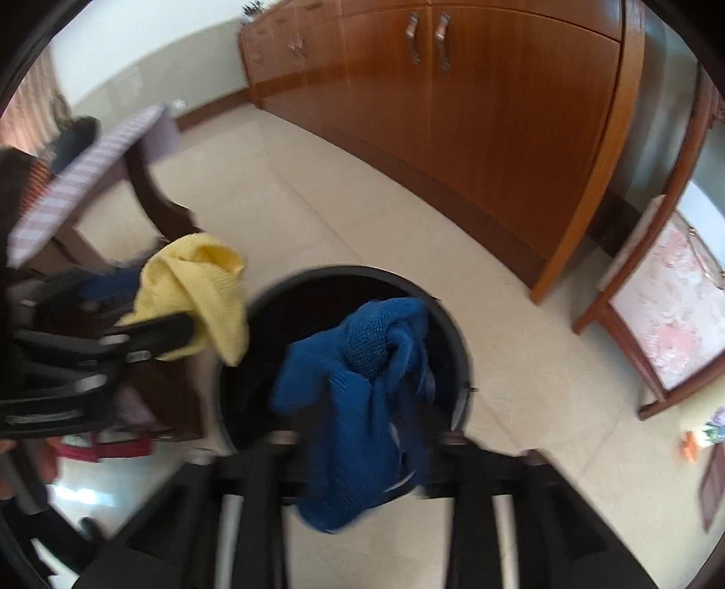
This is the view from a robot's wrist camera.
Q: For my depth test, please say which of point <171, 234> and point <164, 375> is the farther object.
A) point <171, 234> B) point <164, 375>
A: A
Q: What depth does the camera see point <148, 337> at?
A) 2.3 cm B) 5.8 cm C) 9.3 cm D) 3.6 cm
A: C
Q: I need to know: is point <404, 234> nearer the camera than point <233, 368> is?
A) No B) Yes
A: A
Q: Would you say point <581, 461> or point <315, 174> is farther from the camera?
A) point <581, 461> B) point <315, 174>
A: B
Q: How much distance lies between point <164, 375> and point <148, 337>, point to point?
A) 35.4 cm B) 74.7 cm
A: A
